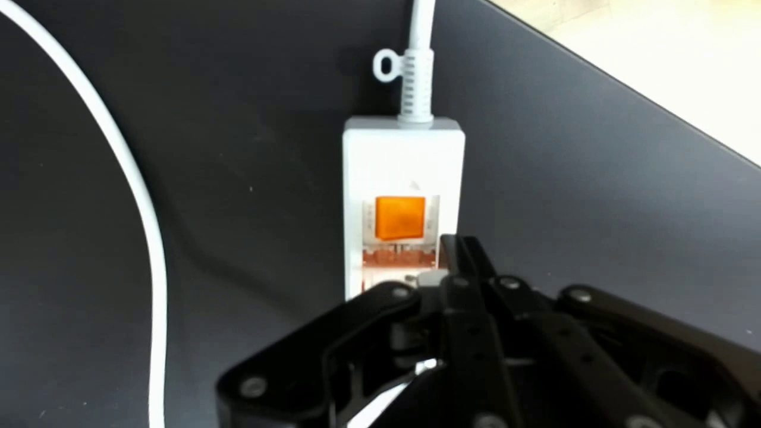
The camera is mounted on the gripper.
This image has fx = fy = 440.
the orange button at (401, 217) camera depth - 18.1 cm
width across the orange button at (401, 217) - 2.1 cm
